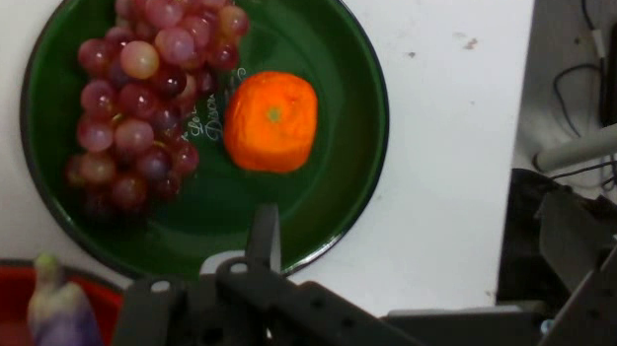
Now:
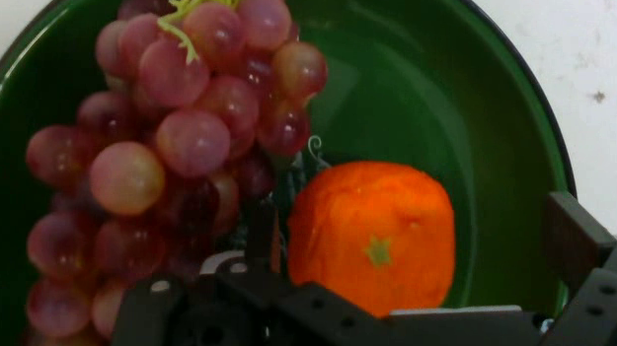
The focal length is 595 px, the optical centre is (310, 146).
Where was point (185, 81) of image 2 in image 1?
[171, 12]
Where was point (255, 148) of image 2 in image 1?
[205, 65]
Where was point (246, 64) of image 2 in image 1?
[202, 13]
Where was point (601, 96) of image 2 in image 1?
[413, 54]
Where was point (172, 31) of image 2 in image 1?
out of view
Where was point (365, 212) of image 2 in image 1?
[267, 93]
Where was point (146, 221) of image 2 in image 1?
[148, 85]
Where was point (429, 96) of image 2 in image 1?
[311, 48]
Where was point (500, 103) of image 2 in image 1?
[348, 50]
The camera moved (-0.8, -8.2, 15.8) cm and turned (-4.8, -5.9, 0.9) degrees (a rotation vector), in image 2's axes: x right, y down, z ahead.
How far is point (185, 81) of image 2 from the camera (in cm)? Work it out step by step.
In image 1: (171, 12)
Lens distortion: small
With the camera's turn undone = (171, 12) rotated by (4.8, 5.9, -0.9) degrees = (230, -37)
Disparity in y = -37 - 81 = -118 px
Pixels from centre = -37 - 146 = -183 px
Depth = (focal length × move down - pixels from centre × move ahead) / disparity = (595 × (-8.2) - (-183) × 15.8) / (-118) = (-4879 - (-2891.4)) / (-118) = -1987.6 / (-118) = 16.8 cm
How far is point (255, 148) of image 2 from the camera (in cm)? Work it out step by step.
In image 1: (205, 65)
Lens distortion: small
With the camera's turn undone = (205, 65) rotated by (4.8, 5.9, -0.9) degrees = (265, 16)
Disparity in y = 16 - 148 = -132 px
Pixels from centre = 16 - 146 = -130 px
Depth = (focal length × move down - pixels from centre × move ahead) / disparity = (595 × (-8.2) - (-130) × 15.8) / (-132) = (-4879 - (-2054)) / (-132) = -2825 / (-132) = 21.4 cm
